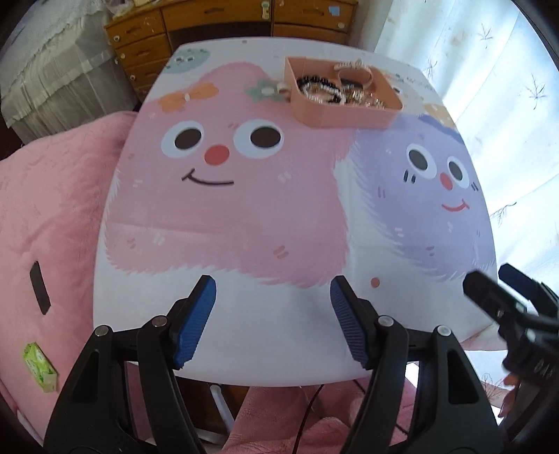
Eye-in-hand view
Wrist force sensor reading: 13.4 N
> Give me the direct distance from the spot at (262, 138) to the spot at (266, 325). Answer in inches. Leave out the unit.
9.2
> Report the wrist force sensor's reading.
13.4 N
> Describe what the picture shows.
Black robot arms reach around a table printed with smiling cartoon faces, with a pink open box of small items near its far edge and wooden drawers behind it.
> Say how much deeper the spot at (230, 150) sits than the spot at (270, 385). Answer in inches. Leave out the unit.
3.4
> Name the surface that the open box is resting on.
A table with a cartoon-face print
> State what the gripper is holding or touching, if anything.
The black grippers in view do not appear to be holding anything.
